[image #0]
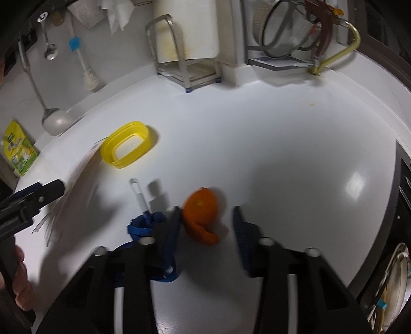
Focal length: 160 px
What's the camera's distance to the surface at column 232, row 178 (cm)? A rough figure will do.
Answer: It's 15cm away.
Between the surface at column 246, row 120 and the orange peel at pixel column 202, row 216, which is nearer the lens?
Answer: Closer: the orange peel at pixel column 202, row 216
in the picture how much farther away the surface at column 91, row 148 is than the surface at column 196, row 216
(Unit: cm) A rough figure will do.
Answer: About 11cm further away.
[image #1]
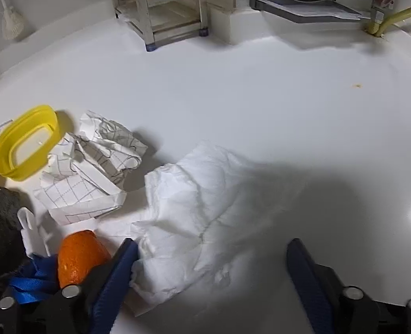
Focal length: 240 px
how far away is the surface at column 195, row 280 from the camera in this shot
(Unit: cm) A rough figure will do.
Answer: Depth: 11cm.
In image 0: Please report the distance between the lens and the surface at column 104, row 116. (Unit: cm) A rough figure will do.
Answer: About 29cm.
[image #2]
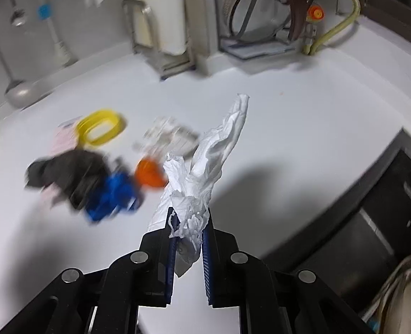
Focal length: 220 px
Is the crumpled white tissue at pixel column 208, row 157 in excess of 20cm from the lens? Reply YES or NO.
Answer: NO
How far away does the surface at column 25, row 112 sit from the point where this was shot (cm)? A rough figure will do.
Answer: Around 42cm.
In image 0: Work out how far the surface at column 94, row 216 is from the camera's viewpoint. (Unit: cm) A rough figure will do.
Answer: It's about 15cm away.
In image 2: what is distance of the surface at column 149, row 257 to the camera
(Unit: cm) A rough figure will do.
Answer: Close to 8cm.
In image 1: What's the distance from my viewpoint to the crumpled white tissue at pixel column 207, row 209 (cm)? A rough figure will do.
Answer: Depth: 12cm.
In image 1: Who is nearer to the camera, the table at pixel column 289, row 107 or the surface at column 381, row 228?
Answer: It looks like the surface at column 381, row 228 is nearer.
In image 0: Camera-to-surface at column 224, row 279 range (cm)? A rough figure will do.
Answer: I'd say 10cm.
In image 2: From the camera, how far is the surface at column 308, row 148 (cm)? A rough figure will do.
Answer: About 28cm.
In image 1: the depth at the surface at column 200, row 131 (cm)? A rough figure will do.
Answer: Looks like 17cm.
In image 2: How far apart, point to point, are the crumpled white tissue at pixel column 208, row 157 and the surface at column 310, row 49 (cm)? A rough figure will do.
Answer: Around 53cm, point to point.
